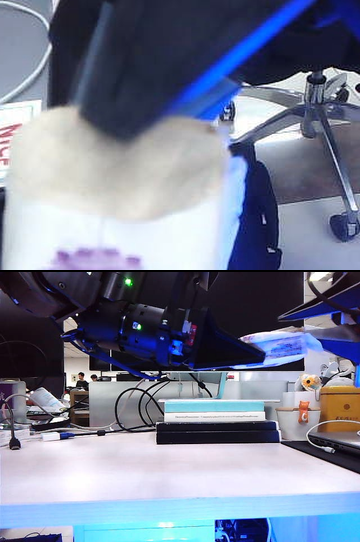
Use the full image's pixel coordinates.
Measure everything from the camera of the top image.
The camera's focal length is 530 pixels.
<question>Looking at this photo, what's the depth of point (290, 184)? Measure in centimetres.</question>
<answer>about 150.3 centimetres</answer>
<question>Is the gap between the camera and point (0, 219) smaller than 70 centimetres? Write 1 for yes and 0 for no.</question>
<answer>1</answer>
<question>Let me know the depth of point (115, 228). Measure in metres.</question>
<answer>about 0.089 metres</answer>
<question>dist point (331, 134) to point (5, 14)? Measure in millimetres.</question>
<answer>about 1093 millimetres</answer>
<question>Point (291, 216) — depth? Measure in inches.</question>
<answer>about 55.4 inches</answer>
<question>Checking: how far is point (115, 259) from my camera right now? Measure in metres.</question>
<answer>about 0.085 metres</answer>
